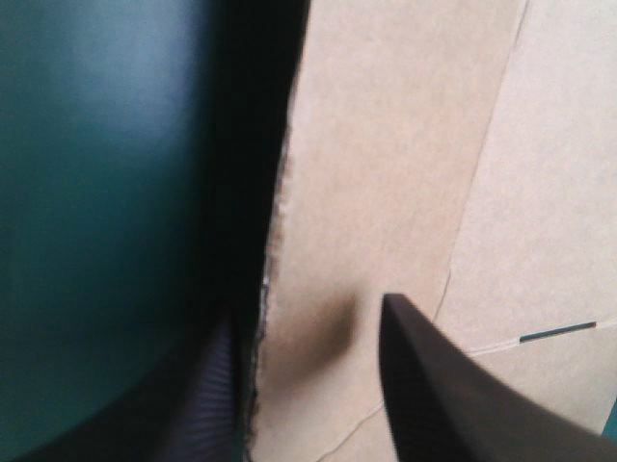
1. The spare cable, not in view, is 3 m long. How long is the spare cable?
3 m
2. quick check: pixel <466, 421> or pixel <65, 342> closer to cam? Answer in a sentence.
That would be pixel <466, 421>.
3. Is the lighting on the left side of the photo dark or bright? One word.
dark
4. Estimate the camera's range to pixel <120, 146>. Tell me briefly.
Maybe 11.2 centimeters.
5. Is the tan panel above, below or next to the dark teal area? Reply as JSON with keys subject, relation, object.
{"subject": "tan panel", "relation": "next to", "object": "dark teal area"}
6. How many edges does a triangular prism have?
9 edges
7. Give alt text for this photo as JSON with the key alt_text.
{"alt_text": "Close-up of two blurry dark gripper fingers at the edge of a tan cardboard-like panel"}
